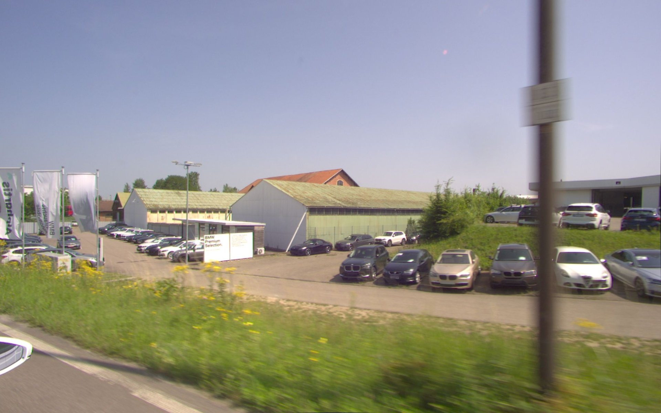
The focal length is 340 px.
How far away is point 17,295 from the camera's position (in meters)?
5.69

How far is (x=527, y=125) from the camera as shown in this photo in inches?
82.3

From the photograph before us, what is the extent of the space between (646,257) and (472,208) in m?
16.2

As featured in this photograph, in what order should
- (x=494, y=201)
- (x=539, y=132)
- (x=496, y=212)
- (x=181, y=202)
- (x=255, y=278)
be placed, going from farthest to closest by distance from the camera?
(x=181, y=202)
(x=494, y=201)
(x=496, y=212)
(x=255, y=278)
(x=539, y=132)

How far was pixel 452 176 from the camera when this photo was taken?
25.2 meters

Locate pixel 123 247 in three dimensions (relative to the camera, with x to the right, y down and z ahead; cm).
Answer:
(-2333, 374, 3798)

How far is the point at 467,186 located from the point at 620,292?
18.7 metres

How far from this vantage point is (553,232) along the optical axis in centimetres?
208

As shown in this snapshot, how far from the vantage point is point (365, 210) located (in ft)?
130

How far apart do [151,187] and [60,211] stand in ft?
178

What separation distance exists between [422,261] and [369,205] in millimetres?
23034

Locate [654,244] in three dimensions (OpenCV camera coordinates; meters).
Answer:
(16.32, 1.52, 17.04)

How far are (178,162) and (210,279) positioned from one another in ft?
36.0

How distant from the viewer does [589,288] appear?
42.8 feet

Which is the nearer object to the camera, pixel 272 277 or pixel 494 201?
pixel 272 277

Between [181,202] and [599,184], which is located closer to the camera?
[599,184]

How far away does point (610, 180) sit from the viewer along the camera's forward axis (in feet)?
157

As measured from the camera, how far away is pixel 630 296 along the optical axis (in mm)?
12607

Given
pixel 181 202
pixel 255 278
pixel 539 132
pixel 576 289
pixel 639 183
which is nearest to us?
pixel 539 132

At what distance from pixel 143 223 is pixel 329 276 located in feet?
177

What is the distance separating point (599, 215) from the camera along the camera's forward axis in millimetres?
19344

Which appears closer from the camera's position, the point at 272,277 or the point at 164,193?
the point at 272,277

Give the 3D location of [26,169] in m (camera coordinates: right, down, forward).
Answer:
(-15.64, -2.16, 17.35)
